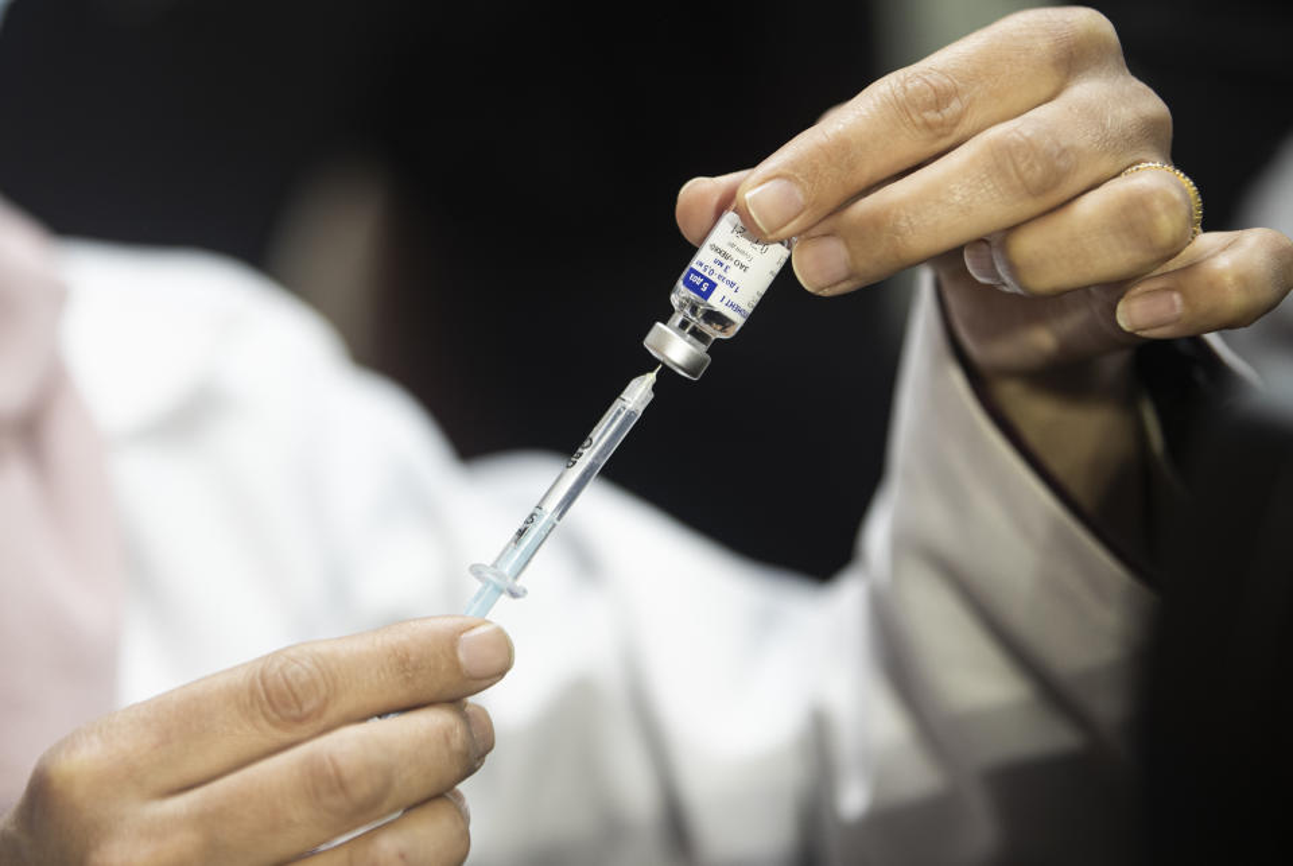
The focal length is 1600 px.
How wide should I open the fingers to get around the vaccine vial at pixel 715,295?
~1.5 centimeters.

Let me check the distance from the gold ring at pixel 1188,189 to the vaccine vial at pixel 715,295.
~9.2 centimeters.

